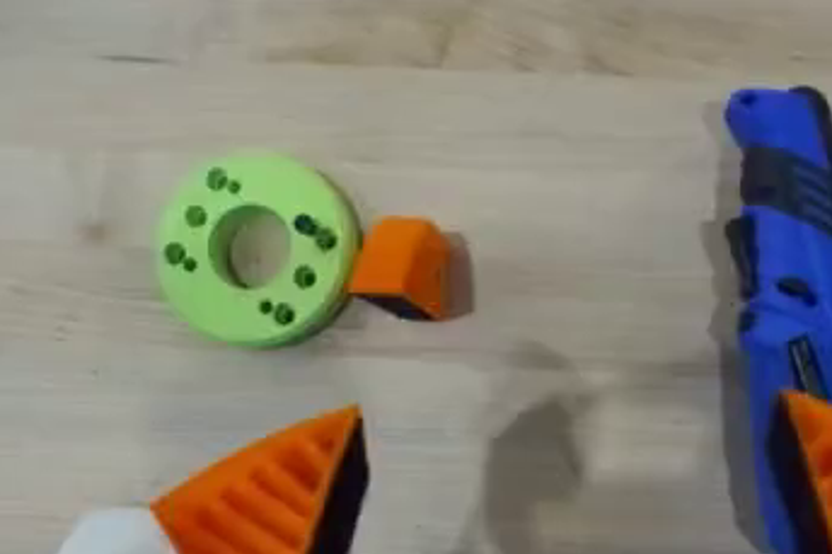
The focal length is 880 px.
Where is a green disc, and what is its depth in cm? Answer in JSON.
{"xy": [264, 315], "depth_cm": 39.5}
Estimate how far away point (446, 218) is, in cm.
41.3
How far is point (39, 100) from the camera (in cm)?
42.7
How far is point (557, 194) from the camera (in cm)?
41.0
